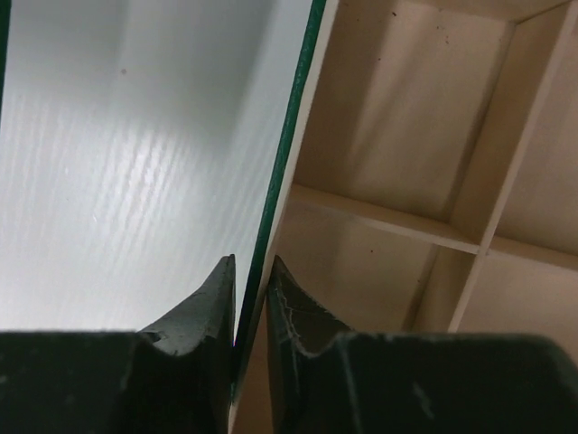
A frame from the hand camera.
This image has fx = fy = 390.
Q: Let me check the distance from point (x=509, y=183) to point (x=318, y=170). Use inches.
A: 3
Q: Give me the range from the camera to point (x=551, y=320). Use inches.
A: 7
Q: Could you work out the distance between point (x=156, y=207) and point (x=204, y=108)? Use inches.
A: 2
Q: Please estimate how far point (x=551, y=320) lies from point (x=295, y=38). Use inches.
A: 6
Q: Could you estimate how far point (x=509, y=183) is from the camera? Use inches.
A: 6
